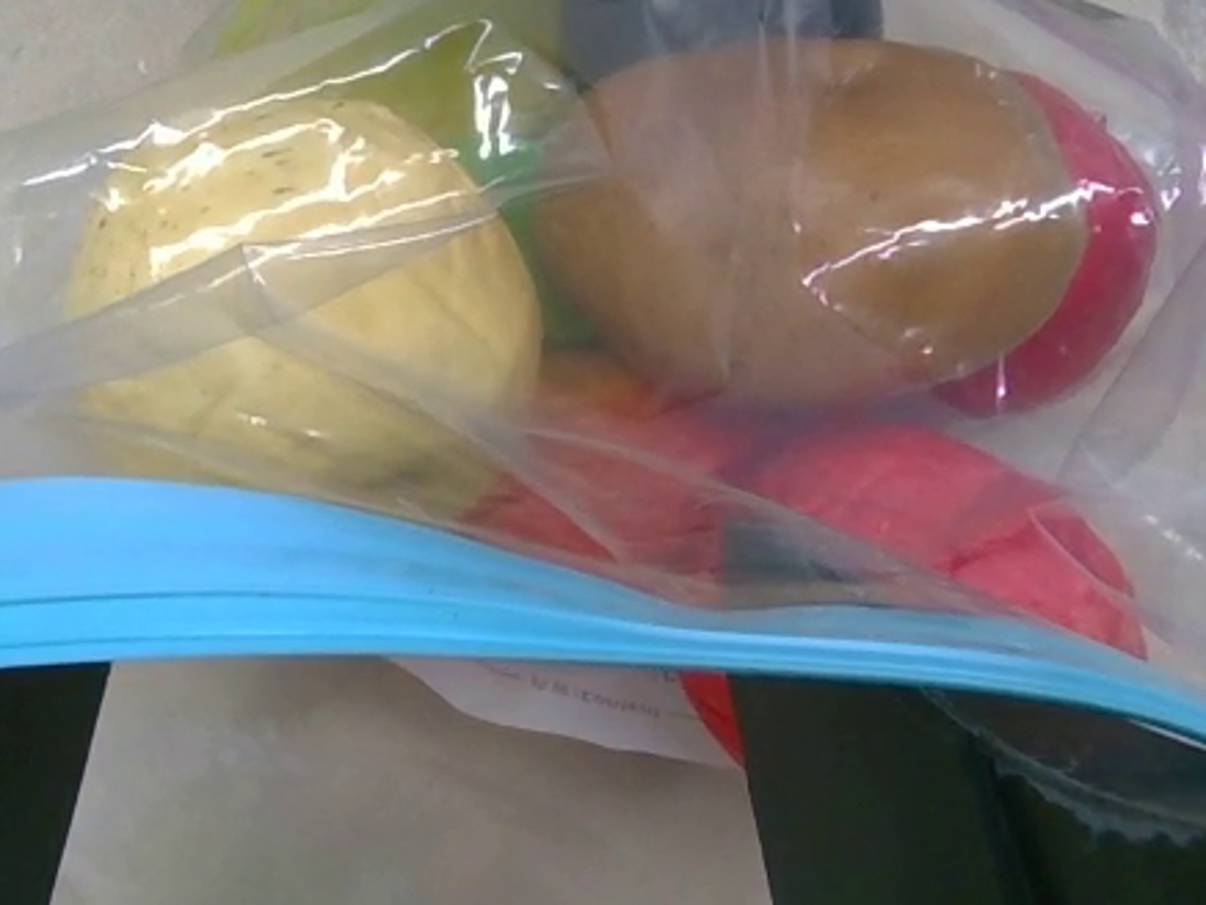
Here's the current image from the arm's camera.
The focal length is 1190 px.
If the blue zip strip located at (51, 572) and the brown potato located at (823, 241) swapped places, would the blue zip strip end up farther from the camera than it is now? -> yes
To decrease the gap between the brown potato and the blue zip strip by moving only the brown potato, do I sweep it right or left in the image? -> left
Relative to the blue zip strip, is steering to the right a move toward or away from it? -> away from
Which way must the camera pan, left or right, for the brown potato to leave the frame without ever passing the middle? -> left
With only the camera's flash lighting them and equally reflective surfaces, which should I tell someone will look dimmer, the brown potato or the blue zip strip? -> the brown potato
